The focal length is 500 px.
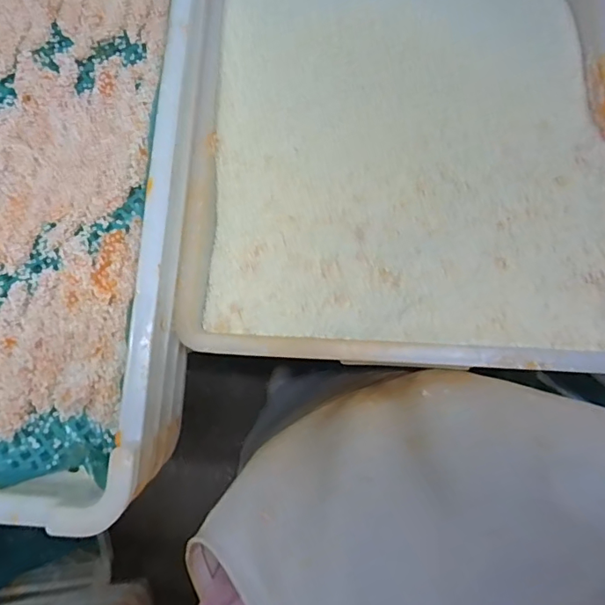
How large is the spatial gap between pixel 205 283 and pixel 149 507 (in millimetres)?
1072

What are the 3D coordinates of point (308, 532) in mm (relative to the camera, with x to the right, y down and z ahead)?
(0, 117, 287)

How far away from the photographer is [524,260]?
511 mm

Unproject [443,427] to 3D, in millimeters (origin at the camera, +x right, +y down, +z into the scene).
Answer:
(88, 76, 352)

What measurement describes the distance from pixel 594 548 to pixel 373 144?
42.4 centimetres

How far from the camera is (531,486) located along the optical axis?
0.27m

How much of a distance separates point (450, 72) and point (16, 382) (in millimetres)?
505

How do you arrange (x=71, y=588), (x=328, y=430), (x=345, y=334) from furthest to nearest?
(x=71, y=588) → (x=345, y=334) → (x=328, y=430)

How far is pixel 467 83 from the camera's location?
1.725 ft

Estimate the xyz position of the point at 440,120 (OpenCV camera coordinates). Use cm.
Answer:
(14.7, -20.0, 53.6)

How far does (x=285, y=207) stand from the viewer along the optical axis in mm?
544

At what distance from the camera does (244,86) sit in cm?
49.8

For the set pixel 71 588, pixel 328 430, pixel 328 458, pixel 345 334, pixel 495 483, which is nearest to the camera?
pixel 495 483

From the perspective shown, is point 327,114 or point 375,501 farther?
point 327,114

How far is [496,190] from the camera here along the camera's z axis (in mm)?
526

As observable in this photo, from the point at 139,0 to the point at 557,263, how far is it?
1.516ft

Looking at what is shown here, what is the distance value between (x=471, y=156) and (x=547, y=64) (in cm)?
13.3

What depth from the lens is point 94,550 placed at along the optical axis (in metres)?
1.27

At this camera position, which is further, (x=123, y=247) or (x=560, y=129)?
(x=560, y=129)

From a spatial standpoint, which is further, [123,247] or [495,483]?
[123,247]

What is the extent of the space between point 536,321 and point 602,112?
216mm

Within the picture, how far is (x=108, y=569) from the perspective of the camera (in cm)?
127.1

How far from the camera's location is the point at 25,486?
0.35m
